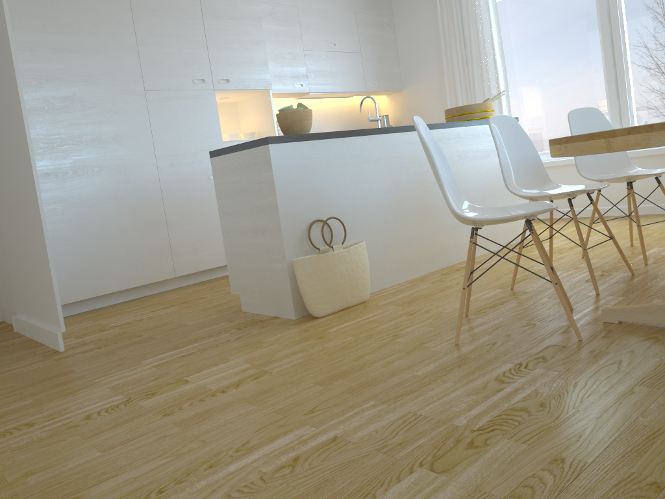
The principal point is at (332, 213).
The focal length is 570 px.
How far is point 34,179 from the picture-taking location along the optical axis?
9.73 ft

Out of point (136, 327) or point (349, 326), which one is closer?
point (349, 326)

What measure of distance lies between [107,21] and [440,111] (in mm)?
3514

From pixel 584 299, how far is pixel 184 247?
302 centimetres

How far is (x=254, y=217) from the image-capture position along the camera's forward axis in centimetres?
311

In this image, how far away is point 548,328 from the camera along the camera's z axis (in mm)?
2243

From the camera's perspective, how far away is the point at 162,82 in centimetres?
447

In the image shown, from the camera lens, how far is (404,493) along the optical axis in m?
1.26

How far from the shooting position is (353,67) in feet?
20.1

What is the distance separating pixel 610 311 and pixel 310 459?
4.43 feet

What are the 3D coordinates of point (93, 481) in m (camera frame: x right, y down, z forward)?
(-0.63, 0.71, 1.52)

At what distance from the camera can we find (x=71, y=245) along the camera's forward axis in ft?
13.0

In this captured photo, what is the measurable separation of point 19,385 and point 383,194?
210 centimetres

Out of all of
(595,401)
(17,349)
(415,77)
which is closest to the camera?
(595,401)

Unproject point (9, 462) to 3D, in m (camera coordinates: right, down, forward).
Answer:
(-0.97, 0.75, 1.72)

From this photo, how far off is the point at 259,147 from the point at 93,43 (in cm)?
198

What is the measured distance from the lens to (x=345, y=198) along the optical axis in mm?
3242

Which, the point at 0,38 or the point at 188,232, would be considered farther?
the point at 188,232

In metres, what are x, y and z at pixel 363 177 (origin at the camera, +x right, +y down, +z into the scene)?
(0.18, -0.21, 3.34)

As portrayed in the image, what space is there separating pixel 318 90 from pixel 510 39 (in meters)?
1.95

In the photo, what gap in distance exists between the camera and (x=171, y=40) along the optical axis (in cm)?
453

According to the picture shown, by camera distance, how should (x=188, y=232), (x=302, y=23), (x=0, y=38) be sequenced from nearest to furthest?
(x=0, y=38), (x=188, y=232), (x=302, y=23)
